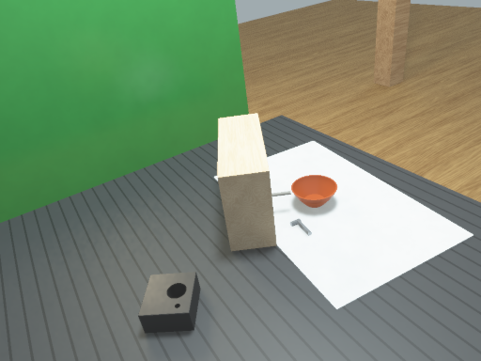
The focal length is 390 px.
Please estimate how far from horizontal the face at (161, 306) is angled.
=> 0 degrees.
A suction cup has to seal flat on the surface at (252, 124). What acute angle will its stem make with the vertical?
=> 0 degrees.
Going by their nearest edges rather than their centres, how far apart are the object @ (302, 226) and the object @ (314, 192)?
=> 3.1 cm.
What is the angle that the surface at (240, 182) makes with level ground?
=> 90 degrees.
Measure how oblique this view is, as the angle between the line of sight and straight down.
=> 58 degrees.
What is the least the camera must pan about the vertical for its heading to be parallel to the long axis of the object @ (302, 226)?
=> 20 degrees.
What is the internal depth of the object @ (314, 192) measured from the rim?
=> 2.9 cm.
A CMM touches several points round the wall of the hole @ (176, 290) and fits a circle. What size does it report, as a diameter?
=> 2.7 cm.
